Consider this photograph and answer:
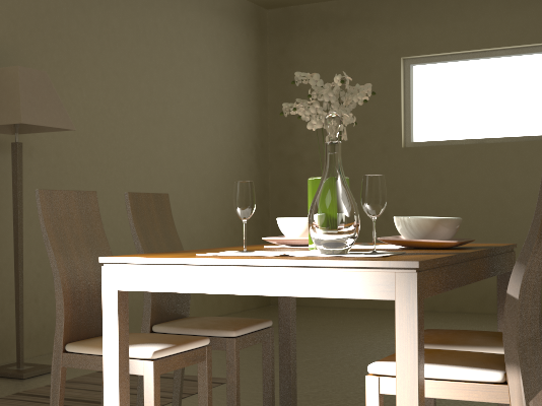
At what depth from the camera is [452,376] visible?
2574mm

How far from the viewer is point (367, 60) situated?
28.7 feet

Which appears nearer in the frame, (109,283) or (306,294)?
(306,294)

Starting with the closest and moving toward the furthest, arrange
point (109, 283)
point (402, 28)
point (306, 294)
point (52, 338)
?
1. point (306, 294)
2. point (109, 283)
3. point (52, 338)
4. point (402, 28)

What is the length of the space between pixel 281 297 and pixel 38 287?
7.95 feet

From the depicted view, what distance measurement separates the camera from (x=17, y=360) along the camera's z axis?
5160 mm

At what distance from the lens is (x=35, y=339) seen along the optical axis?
5.77 meters

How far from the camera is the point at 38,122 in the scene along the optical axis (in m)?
5.00

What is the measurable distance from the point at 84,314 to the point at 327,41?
6.18m

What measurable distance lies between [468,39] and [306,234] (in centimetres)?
546

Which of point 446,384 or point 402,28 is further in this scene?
point 402,28

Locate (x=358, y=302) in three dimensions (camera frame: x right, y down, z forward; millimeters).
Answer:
(840, 966, 8774)

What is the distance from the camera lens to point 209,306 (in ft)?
26.1

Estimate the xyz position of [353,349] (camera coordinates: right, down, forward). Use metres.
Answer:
(0.55, 0.99, 6.13)

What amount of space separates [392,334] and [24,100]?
3.39 metres

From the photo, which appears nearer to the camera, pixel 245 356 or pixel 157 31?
pixel 245 356

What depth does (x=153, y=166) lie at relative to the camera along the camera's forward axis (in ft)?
23.5

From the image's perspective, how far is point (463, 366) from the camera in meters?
2.60

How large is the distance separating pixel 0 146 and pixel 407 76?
14.5ft

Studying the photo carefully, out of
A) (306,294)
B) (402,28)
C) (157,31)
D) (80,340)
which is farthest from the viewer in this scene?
(402,28)

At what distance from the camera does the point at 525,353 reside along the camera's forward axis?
2592mm

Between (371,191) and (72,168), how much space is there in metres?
3.91

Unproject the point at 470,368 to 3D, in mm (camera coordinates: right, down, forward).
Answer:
(557, 467, 2581)
